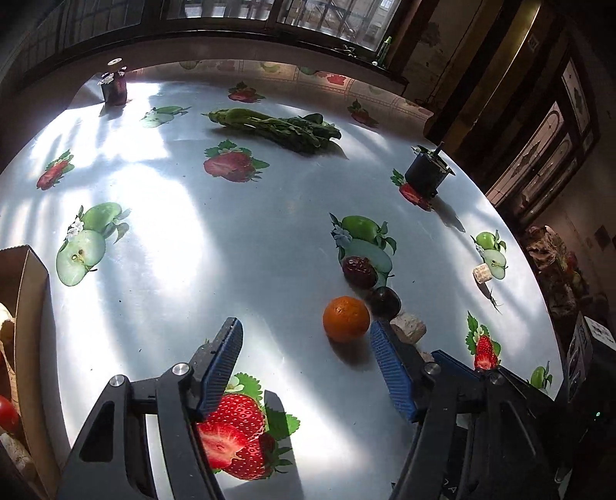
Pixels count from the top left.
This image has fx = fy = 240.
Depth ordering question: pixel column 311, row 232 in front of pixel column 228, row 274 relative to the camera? no
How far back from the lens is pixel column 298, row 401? 13.3 centimetres
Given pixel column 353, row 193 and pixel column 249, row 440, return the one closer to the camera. pixel column 249, row 440
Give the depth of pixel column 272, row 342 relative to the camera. 15.1 centimetres
